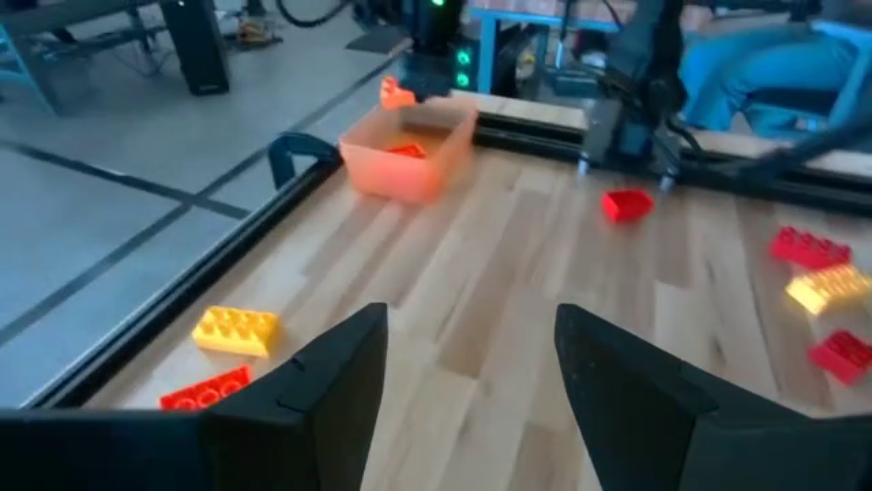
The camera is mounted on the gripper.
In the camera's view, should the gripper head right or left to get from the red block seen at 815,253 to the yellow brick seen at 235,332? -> left
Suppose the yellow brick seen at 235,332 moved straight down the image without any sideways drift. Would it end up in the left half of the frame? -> yes
